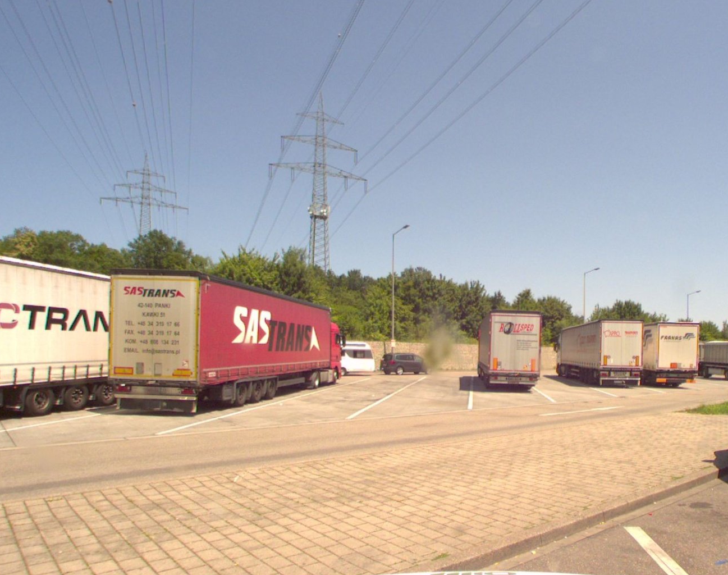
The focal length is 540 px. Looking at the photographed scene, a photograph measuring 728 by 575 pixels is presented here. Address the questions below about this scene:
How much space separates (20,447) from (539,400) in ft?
56.3

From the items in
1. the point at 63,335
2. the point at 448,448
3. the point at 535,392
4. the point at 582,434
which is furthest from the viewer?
the point at 535,392

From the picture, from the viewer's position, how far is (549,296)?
7015 centimetres

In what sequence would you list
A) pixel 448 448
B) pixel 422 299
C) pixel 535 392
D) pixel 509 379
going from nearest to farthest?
pixel 448 448
pixel 535 392
pixel 509 379
pixel 422 299

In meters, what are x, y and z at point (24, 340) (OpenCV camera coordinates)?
(-8.47, 1.46, 15.82)

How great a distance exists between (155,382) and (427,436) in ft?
28.6

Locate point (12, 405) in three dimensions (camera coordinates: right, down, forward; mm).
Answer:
(-8837, 3109, 15724)

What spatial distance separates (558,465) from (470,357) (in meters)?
48.3

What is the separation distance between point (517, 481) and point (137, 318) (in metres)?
13.1

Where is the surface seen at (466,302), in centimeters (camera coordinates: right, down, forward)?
(1155, 158, 5917)

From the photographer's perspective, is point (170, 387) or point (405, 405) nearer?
point (170, 387)

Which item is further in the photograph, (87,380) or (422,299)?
(422,299)

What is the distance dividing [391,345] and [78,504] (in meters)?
44.0

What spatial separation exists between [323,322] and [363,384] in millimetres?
4812

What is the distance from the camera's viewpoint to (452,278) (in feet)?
194

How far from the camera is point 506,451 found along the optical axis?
8081 millimetres

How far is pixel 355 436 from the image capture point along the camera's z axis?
1136 cm

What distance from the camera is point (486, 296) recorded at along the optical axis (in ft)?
206

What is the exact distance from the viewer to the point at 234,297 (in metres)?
18.4

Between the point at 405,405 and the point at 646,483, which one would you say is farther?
the point at 405,405

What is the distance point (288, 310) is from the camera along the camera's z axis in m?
23.2

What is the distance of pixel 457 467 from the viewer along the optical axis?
700 centimetres

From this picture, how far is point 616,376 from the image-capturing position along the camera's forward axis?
29.5 metres
